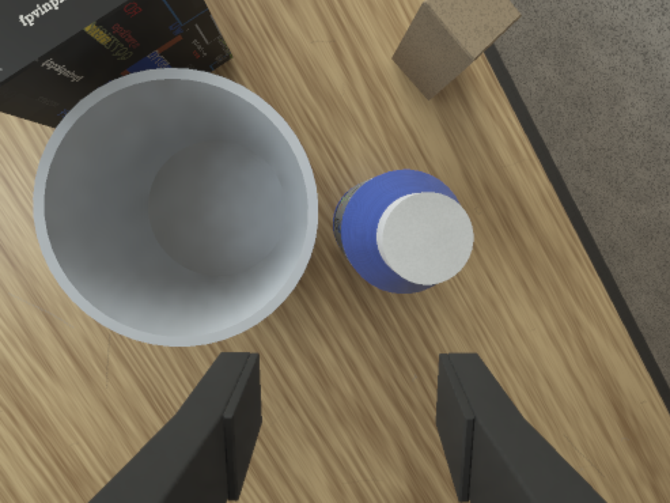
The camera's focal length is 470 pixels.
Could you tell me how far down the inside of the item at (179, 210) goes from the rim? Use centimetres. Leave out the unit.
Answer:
7.7
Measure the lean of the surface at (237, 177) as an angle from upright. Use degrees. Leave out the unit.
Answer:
90
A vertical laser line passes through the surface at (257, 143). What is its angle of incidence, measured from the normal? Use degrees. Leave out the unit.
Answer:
73
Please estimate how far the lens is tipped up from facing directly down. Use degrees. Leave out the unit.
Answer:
6
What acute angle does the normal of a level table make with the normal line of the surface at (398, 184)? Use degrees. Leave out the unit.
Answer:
63
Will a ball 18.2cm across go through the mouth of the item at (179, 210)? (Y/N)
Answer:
N.
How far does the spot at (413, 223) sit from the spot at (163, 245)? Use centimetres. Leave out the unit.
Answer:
16.4
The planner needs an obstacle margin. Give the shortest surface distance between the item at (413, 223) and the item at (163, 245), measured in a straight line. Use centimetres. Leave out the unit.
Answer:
1.0
